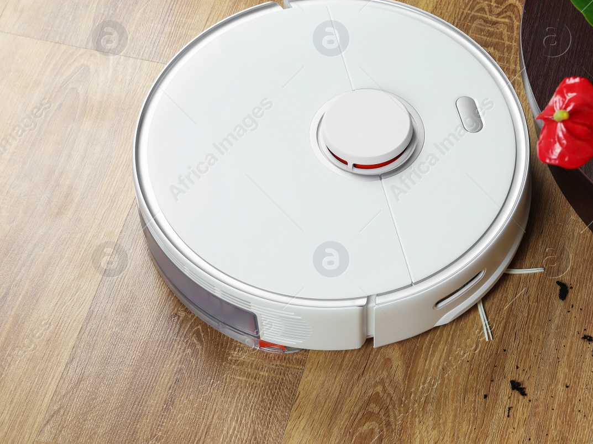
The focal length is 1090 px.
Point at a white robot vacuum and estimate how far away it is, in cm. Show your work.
Position in the image: (331, 174)
Edges: (135, 184), (525, 160)
Size in the image = sqrt((525 - 135)**2 + (184 - 160)**2) = 391 px
Real size ~ 38.9 cm
Distance from the camera = focal length * real size / size in the image = 1090 * 38.9 / 391 = 108.4 cm
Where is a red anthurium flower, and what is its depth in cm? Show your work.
Position in the image: (572, 124)
Edges: (561, 165), (586, 78)
Size in the image = sqrt((586 - 561)**2 + (165 - 78)**2) = 91 px
Real size ~ 6.0 cm
Distance from the camera = focal length * real size / size in the image = 1090 * 6.0 / 91 = 71.9 cm
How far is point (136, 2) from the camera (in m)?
1.354
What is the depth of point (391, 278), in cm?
103.9
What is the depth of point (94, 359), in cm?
112.9
